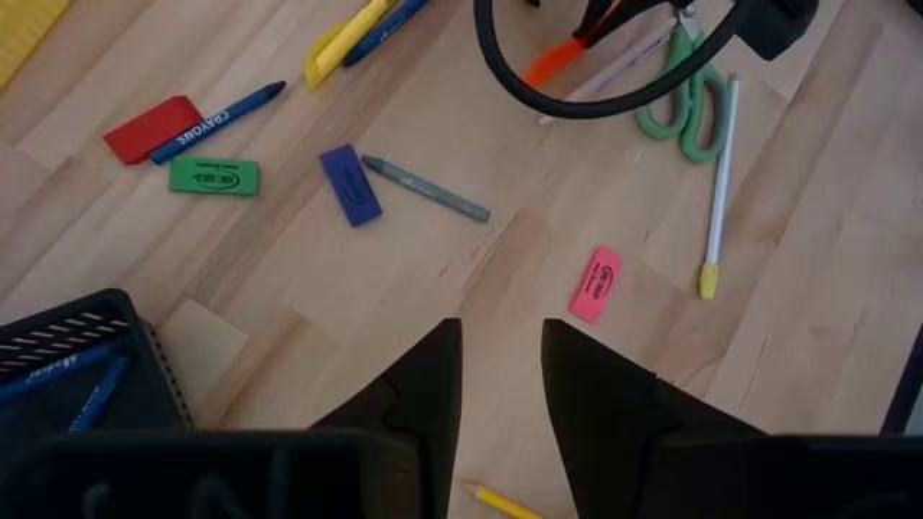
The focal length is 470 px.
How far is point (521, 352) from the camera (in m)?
0.305
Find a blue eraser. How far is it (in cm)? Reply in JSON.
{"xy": [348, 183], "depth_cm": 28.4}
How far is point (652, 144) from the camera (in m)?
0.344
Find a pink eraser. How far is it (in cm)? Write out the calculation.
Location: (594, 283)
Endpoints: (581, 317), (611, 250)
Size in pixels = sqrt((611 - 581)^2 + (317 - 250)^2) = 73 px
True size ≈ 5.1 cm
Depth = focal length * true size / size in pixels = 470 * 5.1 / 73 = 32.8 cm
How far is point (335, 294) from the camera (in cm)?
28.2
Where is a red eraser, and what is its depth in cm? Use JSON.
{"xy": [153, 129], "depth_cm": 26.3}
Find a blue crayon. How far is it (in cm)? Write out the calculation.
Location: (217, 123)
Endpoints: (151, 160), (286, 82)
Size in pixels = sqrt((286 - 151)^2 + (160 - 82)^2) = 156 px
True size ≈ 8.9 cm
Depth = focal length * true size / size in pixels = 470 * 8.9 / 156 = 26.8 cm
